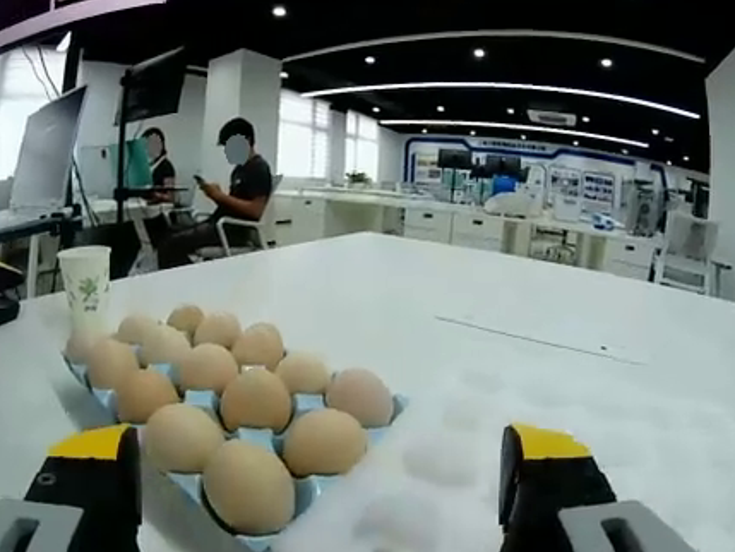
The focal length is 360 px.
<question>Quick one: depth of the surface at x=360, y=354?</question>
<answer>Around 14.1 inches</answer>
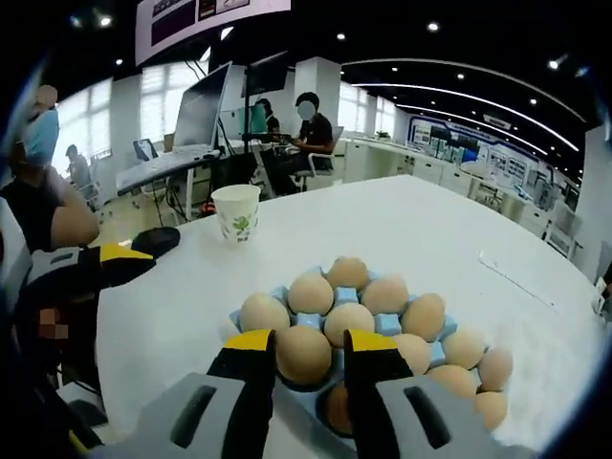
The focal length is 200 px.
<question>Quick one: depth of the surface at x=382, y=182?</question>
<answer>Around 27.8 inches</answer>
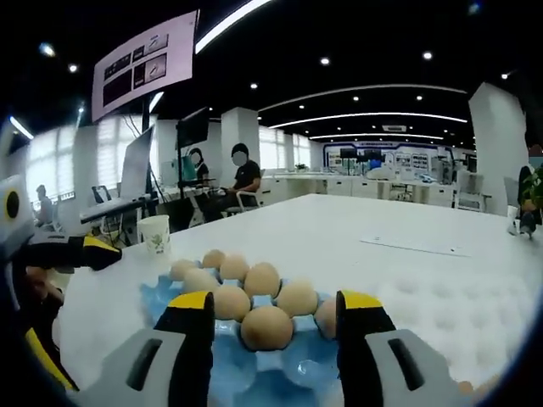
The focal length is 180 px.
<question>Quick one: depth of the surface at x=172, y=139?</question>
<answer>Around 158.9 inches</answer>
